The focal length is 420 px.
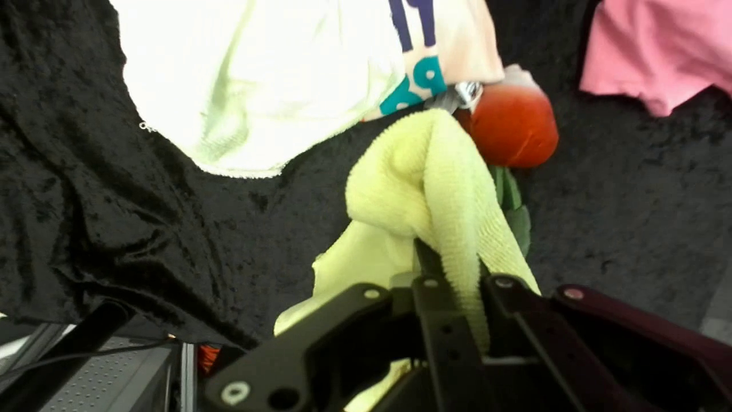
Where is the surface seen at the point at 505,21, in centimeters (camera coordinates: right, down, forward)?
(11.4, -15.6, 34.9)

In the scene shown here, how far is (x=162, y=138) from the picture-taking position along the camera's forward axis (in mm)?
375

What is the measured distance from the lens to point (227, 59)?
9.41 inches

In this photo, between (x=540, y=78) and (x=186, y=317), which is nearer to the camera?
(x=540, y=78)

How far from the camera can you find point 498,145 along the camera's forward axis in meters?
0.31

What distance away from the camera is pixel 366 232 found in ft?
0.60

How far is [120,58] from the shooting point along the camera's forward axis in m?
0.35

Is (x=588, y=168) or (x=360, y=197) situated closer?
(x=360, y=197)

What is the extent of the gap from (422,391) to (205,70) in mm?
211

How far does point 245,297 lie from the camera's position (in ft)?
1.40

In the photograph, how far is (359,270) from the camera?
0.18 metres

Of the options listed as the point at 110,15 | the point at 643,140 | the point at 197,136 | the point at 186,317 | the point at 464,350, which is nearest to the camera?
the point at 464,350

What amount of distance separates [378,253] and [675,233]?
14.87 inches

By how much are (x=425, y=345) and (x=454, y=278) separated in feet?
0.16

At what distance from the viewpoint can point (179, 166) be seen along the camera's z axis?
1.262 ft

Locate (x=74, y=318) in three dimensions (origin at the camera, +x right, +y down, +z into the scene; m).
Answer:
(-0.297, 0.111, 0.425)

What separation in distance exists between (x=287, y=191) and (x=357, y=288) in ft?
0.93

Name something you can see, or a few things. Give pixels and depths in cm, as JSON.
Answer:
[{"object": "yellow-green cloth", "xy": [408, 189], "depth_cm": 17.1}]
